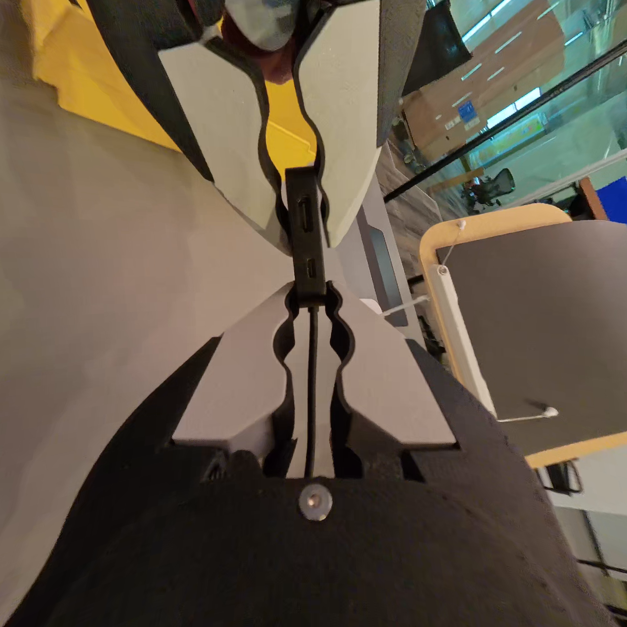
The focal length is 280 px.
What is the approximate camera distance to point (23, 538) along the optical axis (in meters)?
0.175

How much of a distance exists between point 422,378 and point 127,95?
352mm

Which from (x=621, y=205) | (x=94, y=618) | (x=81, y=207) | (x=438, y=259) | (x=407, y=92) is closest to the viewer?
(x=94, y=618)

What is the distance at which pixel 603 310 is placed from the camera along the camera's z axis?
1.278 ft

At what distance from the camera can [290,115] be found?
1.418 feet

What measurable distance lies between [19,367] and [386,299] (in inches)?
22.48

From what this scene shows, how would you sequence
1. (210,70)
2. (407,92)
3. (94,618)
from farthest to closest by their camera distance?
(407,92) > (210,70) > (94,618)

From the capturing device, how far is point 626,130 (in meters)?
3.506

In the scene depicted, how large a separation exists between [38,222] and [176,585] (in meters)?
0.297

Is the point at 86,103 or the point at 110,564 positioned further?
the point at 86,103

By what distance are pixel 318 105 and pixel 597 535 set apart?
669.1 cm

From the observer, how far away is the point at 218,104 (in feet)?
0.308

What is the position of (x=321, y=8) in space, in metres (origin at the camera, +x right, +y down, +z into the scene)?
(0.003, -0.094, 0.084)

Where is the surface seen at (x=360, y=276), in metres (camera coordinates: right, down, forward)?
(0.098, -0.078, 0.570)

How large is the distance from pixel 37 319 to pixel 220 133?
0.707 feet

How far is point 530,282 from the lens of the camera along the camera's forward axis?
1.262 feet

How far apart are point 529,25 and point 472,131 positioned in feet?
2.985

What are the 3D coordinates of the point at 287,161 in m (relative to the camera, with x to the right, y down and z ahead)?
(-0.037, -0.219, 0.396)

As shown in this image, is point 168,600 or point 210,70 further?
point 210,70

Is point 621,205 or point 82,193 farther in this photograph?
point 621,205

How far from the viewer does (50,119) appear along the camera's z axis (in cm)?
25.2

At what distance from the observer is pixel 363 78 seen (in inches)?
3.58

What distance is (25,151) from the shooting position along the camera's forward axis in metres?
0.232
